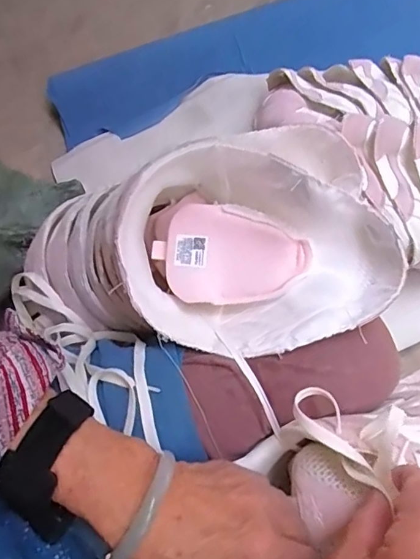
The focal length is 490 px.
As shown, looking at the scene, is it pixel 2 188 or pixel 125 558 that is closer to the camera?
pixel 125 558

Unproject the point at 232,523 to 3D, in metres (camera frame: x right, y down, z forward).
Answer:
(0.012, 0.136, 0.281)

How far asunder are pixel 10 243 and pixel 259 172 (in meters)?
0.49

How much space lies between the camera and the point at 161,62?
2.836 feet

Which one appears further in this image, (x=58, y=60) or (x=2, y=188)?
(x=58, y=60)

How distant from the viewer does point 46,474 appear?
267mm

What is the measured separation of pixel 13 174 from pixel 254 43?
1.580 feet

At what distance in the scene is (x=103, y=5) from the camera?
1029 millimetres

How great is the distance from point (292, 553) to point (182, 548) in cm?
6.9

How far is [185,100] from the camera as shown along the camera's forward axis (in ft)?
2.90

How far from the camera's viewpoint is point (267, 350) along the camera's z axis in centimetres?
35.6

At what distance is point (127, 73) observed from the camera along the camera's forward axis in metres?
0.86

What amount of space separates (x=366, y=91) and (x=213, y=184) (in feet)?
1.49

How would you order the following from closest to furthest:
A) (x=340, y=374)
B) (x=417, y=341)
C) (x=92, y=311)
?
(x=340, y=374), (x=92, y=311), (x=417, y=341)

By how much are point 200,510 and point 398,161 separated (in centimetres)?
51.6

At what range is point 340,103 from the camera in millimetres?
732

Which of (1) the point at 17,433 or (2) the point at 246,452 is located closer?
(1) the point at 17,433

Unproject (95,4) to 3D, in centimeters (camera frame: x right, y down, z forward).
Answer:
(-24.8, -60.0, 102.3)

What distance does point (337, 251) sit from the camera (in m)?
0.38

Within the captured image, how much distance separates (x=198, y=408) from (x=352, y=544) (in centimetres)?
12.4

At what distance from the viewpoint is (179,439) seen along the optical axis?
13.55 inches

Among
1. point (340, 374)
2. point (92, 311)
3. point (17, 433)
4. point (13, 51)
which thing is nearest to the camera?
point (17, 433)

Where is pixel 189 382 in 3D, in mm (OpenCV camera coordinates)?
(-15, 74, 356)
